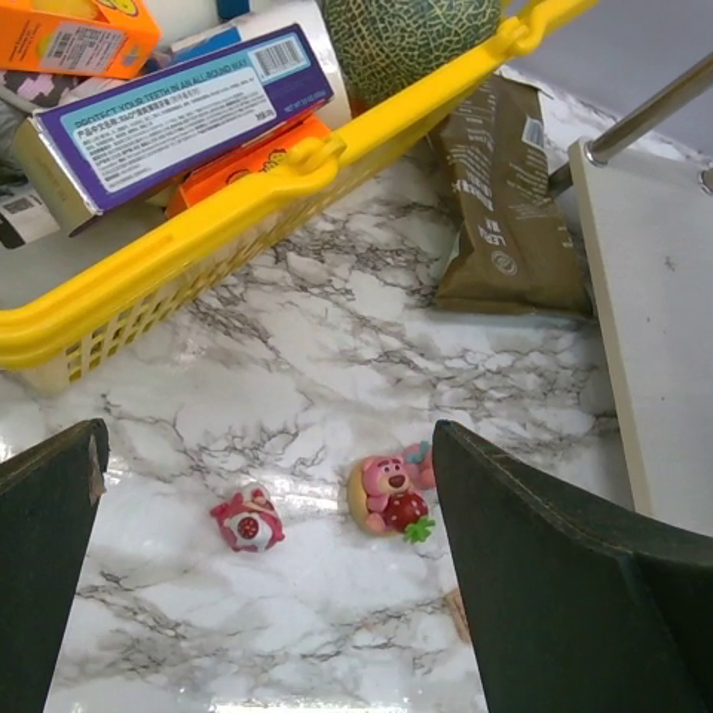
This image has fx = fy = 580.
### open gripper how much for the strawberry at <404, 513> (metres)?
~0.035 m

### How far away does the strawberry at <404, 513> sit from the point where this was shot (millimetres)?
~410 mm

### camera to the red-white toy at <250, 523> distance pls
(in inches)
~14.1 in

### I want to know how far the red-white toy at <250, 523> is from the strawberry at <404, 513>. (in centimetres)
~11.8 cm

